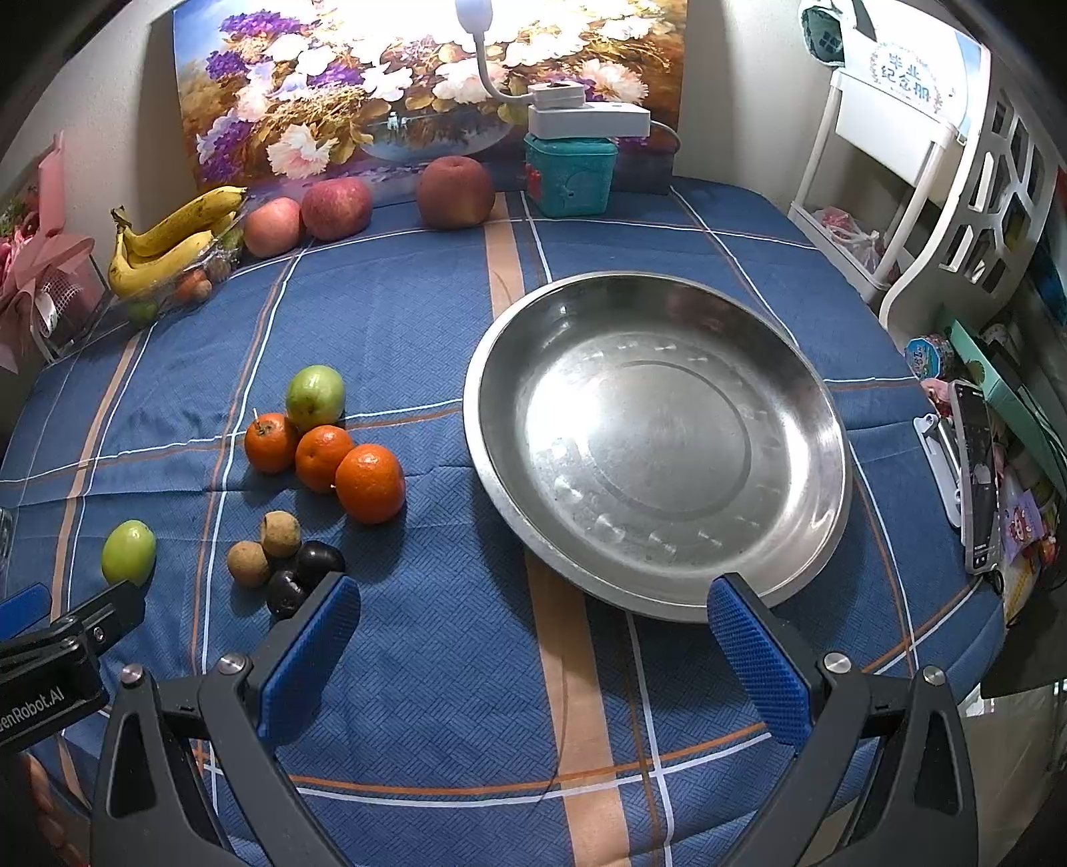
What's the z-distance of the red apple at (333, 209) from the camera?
31.4 cm

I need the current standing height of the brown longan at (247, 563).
2.0 cm

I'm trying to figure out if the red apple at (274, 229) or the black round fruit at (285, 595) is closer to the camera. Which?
the black round fruit

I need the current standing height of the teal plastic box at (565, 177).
7.8 cm

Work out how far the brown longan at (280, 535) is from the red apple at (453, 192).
31.4 cm

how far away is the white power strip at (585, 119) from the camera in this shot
27.9 cm

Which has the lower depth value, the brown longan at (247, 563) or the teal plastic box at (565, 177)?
the brown longan

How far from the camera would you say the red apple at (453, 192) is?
30.9 cm

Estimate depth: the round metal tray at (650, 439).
23.6 cm

